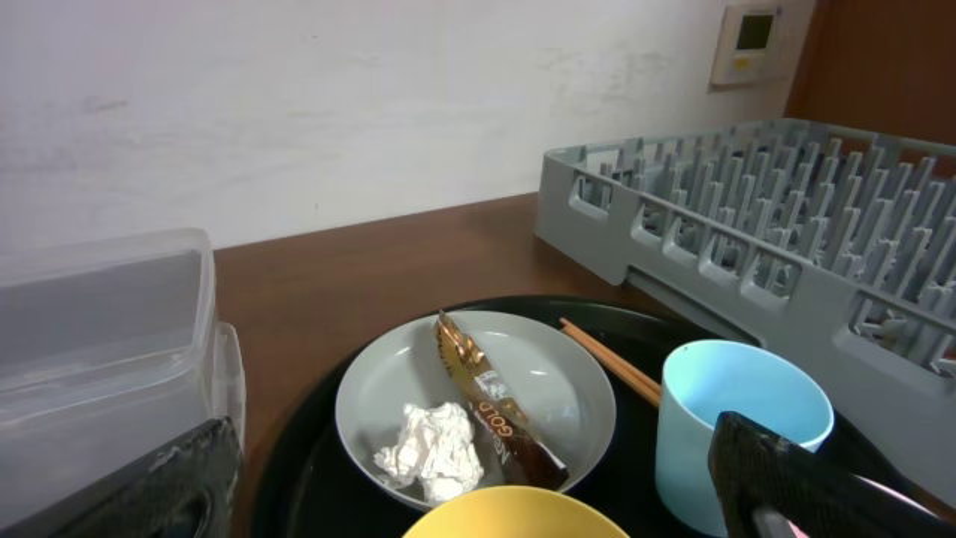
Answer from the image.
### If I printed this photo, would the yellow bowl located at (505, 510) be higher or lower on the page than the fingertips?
In the photo, the yellow bowl located at (505, 510) appears lower than the fingertips.

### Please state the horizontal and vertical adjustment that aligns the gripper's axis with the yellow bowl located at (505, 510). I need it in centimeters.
In the gripper's frame, pointing the fingers straight at the yellow bowl located at (505, 510) calls for a shift of 1.3 centimeters to the right and 13.5 centimeters down.

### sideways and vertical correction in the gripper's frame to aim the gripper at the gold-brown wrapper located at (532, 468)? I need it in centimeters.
You'd move 3.0 centimeters to the right and 14.3 centimeters down.

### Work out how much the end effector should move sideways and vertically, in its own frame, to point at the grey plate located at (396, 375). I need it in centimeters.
To center the grey plate located at (396, 375) on the tool axis, the gripper moves 6.2 centimeters to the left and 16.0 centimeters down.

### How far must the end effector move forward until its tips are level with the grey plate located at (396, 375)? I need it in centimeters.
22.3 centimeters in the pointing direction.

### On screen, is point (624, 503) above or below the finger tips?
In the image, point (624, 503) is below the finger tips.

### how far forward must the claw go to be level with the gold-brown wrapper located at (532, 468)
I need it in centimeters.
Close to 12.1 centimeters.

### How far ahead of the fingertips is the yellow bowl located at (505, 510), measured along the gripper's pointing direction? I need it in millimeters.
Estimated 88 millimeters.

